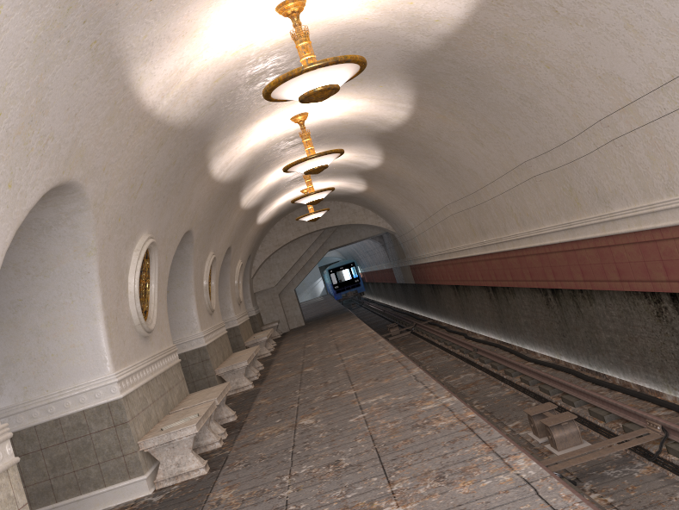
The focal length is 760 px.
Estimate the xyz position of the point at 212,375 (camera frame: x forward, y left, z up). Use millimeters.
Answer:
(13462, 2250, -2117)

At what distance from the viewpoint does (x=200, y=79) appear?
25.0 ft

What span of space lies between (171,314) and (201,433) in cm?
491

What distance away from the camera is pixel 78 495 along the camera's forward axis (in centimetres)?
743

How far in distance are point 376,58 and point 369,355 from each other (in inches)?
219

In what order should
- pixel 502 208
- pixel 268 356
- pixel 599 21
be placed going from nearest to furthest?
pixel 599 21, pixel 502 208, pixel 268 356

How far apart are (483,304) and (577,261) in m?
7.31

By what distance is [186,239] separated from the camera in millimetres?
12571

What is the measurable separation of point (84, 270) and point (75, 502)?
7.45 ft

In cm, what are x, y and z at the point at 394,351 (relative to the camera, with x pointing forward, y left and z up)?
(1248, -89, -157)

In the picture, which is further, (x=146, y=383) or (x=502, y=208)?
(x=502, y=208)

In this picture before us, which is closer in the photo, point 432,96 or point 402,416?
point 402,416

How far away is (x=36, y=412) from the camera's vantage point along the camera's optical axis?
744 cm

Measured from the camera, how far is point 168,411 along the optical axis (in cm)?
922

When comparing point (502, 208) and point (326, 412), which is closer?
point (326, 412)

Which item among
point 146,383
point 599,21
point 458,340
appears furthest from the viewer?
point 458,340

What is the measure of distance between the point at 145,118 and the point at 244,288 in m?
18.5

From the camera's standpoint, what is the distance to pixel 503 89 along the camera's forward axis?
9014 millimetres

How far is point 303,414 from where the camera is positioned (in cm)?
924

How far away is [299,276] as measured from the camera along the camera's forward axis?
28559 mm

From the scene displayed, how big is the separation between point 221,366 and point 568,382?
634cm

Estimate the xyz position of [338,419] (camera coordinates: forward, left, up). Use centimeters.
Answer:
(828, 1, -176)

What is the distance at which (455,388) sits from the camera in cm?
1405
